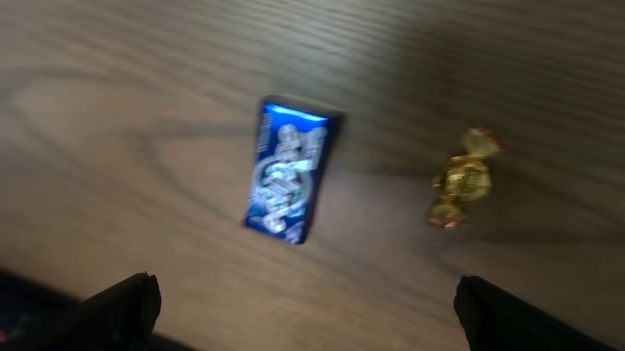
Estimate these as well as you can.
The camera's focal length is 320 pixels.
How much length does the blue-wrapped candy located at x=288, y=180 have?
7.9 cm.
Would the blue-wrapped candy located at x=288, y=180 go between two walls 7.3 cm apart?
Yes.
At what distance from the camera does the blue-wrapped candy located at x=288, y=180 appear?
17.3 cm.
In this picture, how far from the camera is the gold-wrapped candy located at x=460, y=185?
15.6 cm.
